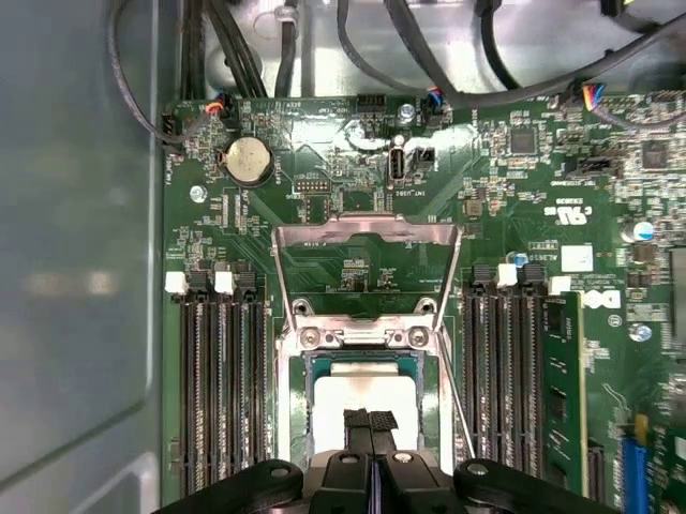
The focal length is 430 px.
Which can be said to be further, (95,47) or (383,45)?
(383,45)

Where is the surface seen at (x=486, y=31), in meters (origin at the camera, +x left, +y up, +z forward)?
(-0.067, 0.107, 0.195)

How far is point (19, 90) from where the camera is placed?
113mm

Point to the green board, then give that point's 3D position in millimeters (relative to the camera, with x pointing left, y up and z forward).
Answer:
(515, 182), at (-77, 36, 188)

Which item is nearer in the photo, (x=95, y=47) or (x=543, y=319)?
(x=95, y=47)

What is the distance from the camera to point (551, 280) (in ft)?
0.548

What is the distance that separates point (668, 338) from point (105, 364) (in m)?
0.230

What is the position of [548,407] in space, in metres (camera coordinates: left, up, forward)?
(-0.085, -0.060, 0.175)

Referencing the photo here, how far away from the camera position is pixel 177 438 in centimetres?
18.6

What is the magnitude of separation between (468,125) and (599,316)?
10.2cm

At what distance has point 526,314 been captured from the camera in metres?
0.181

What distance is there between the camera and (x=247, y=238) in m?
0.191

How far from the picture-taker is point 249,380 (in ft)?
0.611

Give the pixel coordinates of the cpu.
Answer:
[359,383]

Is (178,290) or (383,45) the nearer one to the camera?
(178,290)

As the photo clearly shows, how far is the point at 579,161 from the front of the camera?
0.590 ft

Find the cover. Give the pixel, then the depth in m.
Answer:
(367, 227), 0.134 m

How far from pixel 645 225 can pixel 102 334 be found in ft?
0.719

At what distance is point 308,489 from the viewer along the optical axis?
0.102 metres

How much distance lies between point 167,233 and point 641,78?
0.772 ft
